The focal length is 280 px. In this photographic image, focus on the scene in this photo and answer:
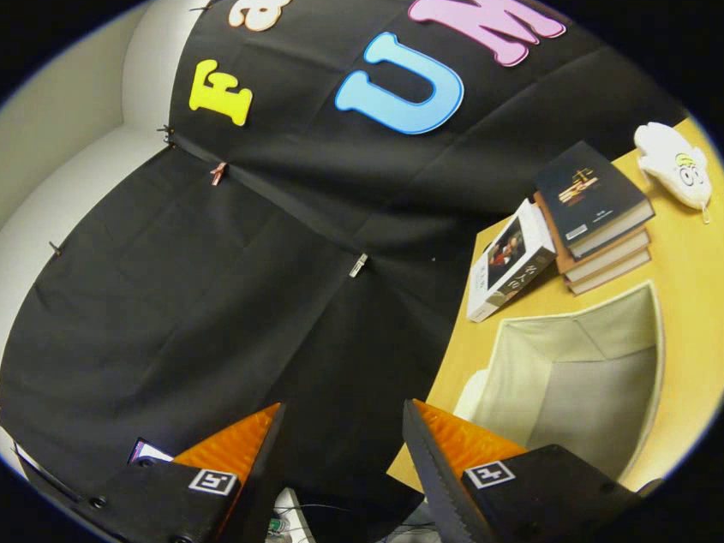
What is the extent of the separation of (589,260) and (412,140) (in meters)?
0.596

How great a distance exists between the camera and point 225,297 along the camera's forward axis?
86.3cm

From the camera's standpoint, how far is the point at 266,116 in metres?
0.798

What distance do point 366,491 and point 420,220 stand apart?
1141mm

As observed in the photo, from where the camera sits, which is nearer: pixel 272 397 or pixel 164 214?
pixel 272 397

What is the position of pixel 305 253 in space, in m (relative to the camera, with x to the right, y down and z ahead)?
(-0.213, -0.078, 1.048)

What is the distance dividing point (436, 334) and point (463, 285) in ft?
0.782

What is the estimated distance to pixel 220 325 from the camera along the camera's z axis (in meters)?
0.815

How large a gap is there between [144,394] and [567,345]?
41.44 inches

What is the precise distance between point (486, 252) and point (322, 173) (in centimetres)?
61.7

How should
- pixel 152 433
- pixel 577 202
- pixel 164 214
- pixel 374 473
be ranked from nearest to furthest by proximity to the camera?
1. pixel 577 202
2. pixel 152 433
3. pixel 374 473
4. pixel 164 214

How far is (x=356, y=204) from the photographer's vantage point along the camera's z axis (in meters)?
0.998

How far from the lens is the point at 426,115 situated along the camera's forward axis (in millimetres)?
628

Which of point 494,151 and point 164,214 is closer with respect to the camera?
point 494,151

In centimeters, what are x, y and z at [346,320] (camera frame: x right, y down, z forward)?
(-5.4, 19.9, 98.0)

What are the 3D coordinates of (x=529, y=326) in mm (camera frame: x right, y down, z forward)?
(194, 69, 279)

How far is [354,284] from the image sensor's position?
1.057 meters

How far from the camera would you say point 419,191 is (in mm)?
844

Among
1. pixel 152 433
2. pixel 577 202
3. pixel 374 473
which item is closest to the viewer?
pixel 577 202

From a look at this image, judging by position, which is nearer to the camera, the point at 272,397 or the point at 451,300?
the point at 272,397

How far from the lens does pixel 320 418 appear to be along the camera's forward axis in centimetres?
79.2

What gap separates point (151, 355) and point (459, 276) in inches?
44.12

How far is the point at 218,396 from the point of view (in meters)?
0.709
